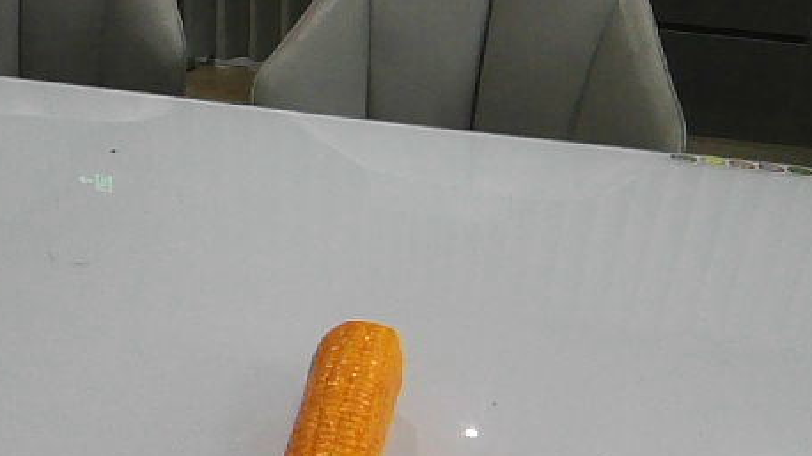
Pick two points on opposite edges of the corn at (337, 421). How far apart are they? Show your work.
Real size ≈ 3.8 cm
Opposite edges: (298, 411), (385, 434)
Apparent size = √((385 - 298)² + (434 - 411)²) = 90 px
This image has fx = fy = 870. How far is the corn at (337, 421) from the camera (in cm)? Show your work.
Distance from the camera = focal length × real size / apparent size = 870 × 3.8 / 90 = 36.7 cm
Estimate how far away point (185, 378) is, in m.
0.45
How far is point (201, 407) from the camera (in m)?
0.43
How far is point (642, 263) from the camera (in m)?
0.63
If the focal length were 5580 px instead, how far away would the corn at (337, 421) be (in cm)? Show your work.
Distance from the camera = focal length × real size / apparent size = 5580 × 3.8 / 90 = 235.6 cm
